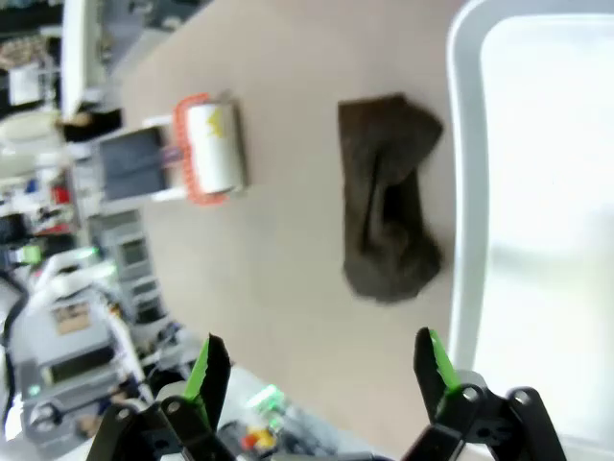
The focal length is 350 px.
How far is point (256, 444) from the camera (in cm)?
87.8
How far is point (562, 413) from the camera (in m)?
0.206
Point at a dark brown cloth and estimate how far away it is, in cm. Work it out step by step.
Location: (389, 231)
Edge pixels: (388, 95), (396, 302)
Size in pixels = sqrt((396 - 388)**2 + (302 - 95)**2) = 207 px
Physical size ~ 16.6 cm
Distance from the camera = focal length * physical size / size in pixels = 350 * 16.6 / 207 = 28.1 cm
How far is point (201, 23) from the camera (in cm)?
41.6
